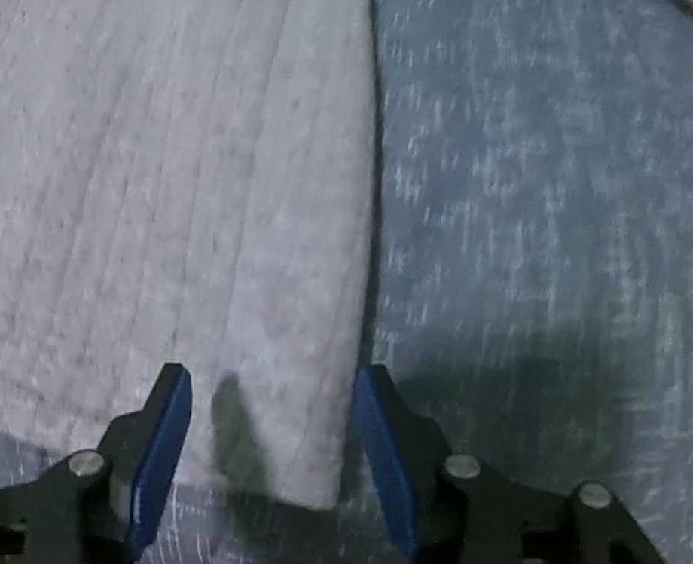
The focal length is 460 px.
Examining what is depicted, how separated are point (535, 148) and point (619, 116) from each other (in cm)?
4.5

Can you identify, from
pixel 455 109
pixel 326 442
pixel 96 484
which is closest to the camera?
pixel 96 484

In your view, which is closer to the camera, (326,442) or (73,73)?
(326,442)

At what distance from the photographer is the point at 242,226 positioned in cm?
15.2

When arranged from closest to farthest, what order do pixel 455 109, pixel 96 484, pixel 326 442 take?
pixel 96 484, pixel 326 442, pixel 455 109

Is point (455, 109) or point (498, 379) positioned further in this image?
point (455, 109)

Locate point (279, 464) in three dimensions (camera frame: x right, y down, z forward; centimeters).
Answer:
(-1.9, 5.6, 13.2)

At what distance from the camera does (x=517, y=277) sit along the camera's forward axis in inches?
5.66

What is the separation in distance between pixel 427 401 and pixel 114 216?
0.127 m

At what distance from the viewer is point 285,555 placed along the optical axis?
13.1 cm

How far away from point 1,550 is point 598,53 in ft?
0.815

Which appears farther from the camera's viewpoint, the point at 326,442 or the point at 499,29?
the point at 499,29

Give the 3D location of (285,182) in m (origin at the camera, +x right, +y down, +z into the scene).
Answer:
(-0.021, -0.034, 0.153)

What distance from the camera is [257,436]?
13.5 centimetres

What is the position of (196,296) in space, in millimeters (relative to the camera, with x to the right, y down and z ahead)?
(-50, 5, 149)

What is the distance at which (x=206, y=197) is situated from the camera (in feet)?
0.509

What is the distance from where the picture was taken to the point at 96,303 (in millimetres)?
148

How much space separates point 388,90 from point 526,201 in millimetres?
64

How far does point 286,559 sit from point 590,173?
0.553 ft

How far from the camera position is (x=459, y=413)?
13.6 centimetres

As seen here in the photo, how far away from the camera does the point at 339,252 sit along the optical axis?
0.144m

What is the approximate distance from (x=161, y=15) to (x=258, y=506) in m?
0.201

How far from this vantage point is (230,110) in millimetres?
160
